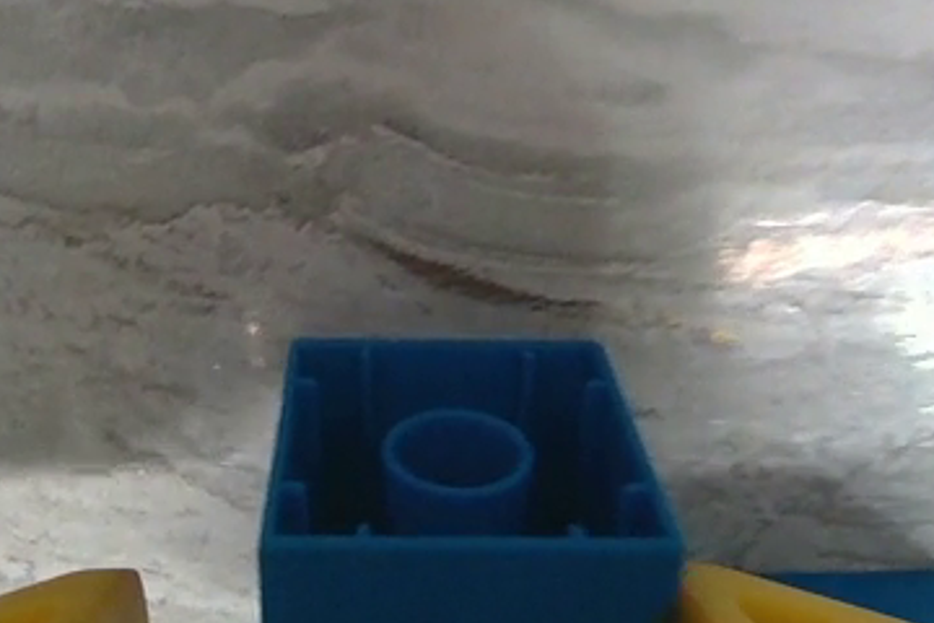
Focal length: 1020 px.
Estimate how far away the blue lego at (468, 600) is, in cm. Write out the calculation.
Actual span ≈ 3.2 cm
Endpoints: (263, 600), (673, 600)
Span in pixels = 673 - 263 = 410 px
Distance from the camera = focal length * actual span / span in pixels = 1020 * 3.2 / 410 = 8.0 cm
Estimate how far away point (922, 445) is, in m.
0.108
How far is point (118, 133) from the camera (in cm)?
9.4
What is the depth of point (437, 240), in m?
0.099
